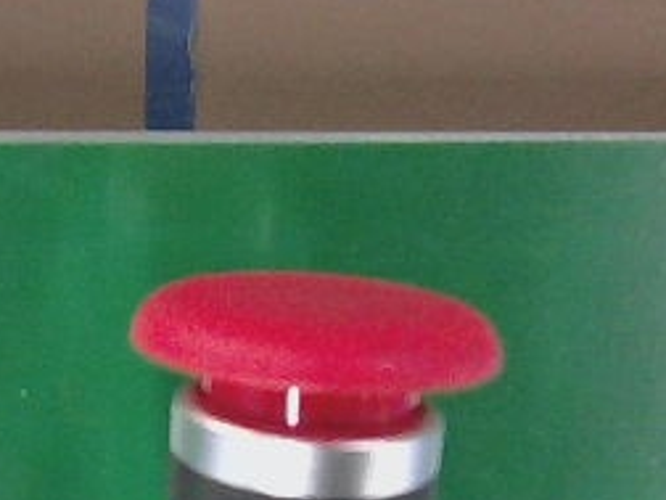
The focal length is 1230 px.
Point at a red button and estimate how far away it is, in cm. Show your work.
Location: (294, 355)
Edge pixels: (146, 355), (500, 355)
Span in the image = 500 - 146 = 354 px
True span: about 4.1 cm
Distance = focal length * true span / span in the image = 1230 * 4.1 / 354 = 14.2 cm
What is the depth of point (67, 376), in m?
0.186
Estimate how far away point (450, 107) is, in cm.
25.0
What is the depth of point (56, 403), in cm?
18.6
